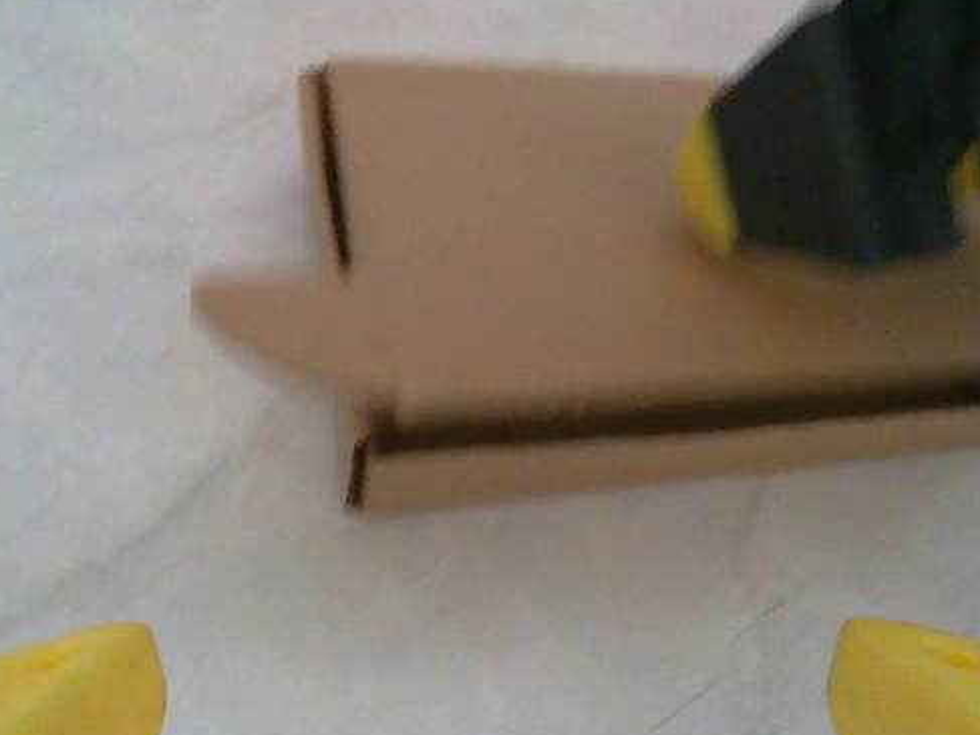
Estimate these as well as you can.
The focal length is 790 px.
1. By how much, and which way, is the cardboard seen at x=524, y=327 off to the side of the gripper?
Right 9mm.
2. depth of the cardboard seen at x=524, y=327
a) 114mm
b) 199mm
b
